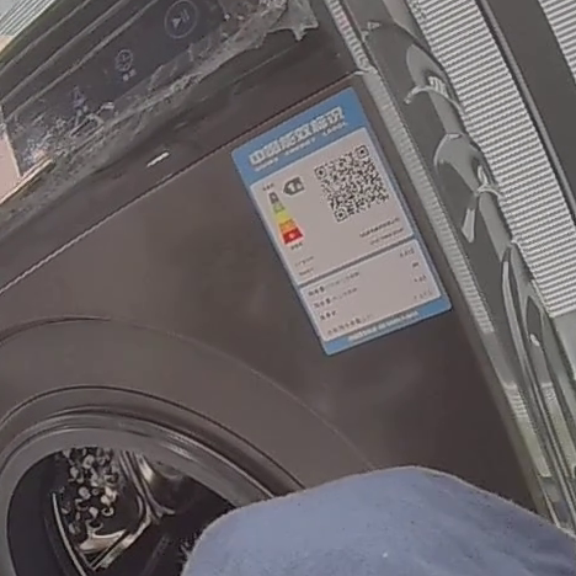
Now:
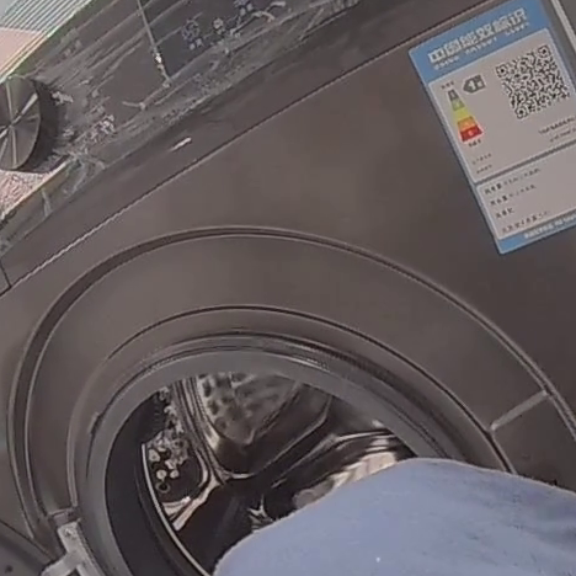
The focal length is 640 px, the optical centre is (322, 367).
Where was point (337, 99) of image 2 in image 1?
[169, 199]
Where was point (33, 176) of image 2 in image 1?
out of view
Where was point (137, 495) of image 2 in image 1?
[47, 542]
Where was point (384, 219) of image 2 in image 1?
[218, 317]
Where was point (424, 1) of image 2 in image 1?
[243, 102]
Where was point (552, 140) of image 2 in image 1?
[372, 243]
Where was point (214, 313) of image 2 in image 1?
[84, 391]
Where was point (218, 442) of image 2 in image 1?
[153, 479]
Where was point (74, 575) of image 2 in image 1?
out of view
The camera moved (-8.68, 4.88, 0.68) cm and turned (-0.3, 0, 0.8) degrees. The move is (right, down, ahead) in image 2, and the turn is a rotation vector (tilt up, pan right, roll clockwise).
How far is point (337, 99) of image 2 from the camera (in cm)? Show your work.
Same point in image 1: (169, 199)
Lens distortion: too large to triangulate
Depth ≈ 30.6 cm
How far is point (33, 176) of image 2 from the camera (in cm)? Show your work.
Same point in image 1: out of view, so can't triangulate
Depth ≈ 37.4 cm
